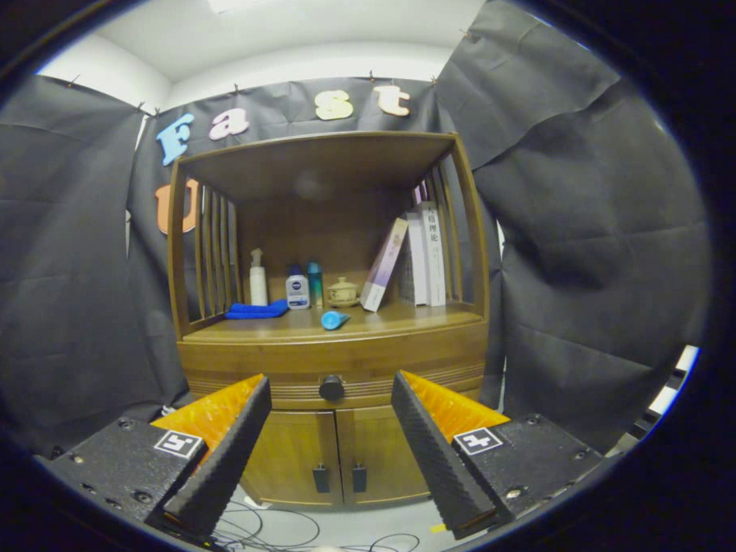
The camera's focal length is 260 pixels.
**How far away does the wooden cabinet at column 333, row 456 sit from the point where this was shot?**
366 mm

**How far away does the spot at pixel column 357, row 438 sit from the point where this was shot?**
371 mm

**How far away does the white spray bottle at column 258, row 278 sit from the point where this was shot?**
671 mm

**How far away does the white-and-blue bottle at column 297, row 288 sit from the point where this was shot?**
671 mm

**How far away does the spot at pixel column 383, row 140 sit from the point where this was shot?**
439 mm

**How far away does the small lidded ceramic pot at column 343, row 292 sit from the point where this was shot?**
656 mm

